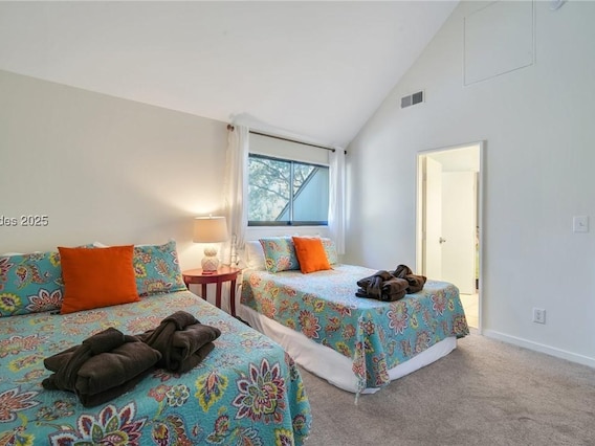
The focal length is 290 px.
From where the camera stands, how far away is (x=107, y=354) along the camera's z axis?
1.04 m

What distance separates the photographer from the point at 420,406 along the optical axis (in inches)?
70.9

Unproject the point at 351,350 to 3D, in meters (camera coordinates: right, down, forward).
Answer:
(0.36, 0.84, 1.90)

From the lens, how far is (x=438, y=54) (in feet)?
10.9

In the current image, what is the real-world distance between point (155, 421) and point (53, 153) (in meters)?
2.42

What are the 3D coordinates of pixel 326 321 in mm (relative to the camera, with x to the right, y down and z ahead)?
(211, 718, 2095)

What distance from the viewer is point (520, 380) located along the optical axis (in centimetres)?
209

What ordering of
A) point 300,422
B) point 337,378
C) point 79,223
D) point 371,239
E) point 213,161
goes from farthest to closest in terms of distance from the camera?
point 371,239 → point 213,161 → point 79,223 → point 337,378 → point 300,422

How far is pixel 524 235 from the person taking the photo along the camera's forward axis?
8.83 ft

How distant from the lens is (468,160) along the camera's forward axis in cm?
451

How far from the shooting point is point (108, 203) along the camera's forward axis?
2644 millimetres

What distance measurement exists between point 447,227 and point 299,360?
3243 millimetres

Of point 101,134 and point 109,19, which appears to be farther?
point 101,134

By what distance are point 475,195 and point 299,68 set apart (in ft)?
10.5

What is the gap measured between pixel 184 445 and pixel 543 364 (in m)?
2.76

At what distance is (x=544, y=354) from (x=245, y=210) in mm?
3197

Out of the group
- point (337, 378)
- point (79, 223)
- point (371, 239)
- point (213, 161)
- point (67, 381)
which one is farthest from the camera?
point (371, 239)

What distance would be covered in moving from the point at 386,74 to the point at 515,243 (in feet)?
7.99

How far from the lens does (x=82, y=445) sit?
84cm

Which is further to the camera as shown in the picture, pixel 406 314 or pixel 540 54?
pixel 540 54

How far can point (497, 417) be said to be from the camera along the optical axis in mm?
1698

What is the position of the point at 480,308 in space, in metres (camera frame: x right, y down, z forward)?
(1.89, 0.88, 2.95)

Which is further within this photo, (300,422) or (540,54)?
(540,54)
